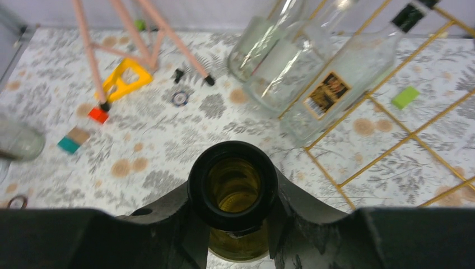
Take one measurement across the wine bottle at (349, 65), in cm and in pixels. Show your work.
Actual size ~ 6.7 cm
Endpoints: (337, 53), (368, 85)
Size in the image = sqrt((368 - 337)**2 + (85 - 53)**2) = 45 px
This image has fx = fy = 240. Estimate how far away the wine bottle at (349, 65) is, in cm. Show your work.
Depth = focal length * actual size / size in the image = 240 * 6.7 / 45 = 35.7 cm
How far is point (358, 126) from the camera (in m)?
0.479
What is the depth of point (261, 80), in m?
0.439
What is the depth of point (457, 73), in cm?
50.2
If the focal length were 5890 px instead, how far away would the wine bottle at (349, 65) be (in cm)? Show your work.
Depth = focal length * actual size / size in the image = 5890 * 6.7 / 45 = 877.0 cm
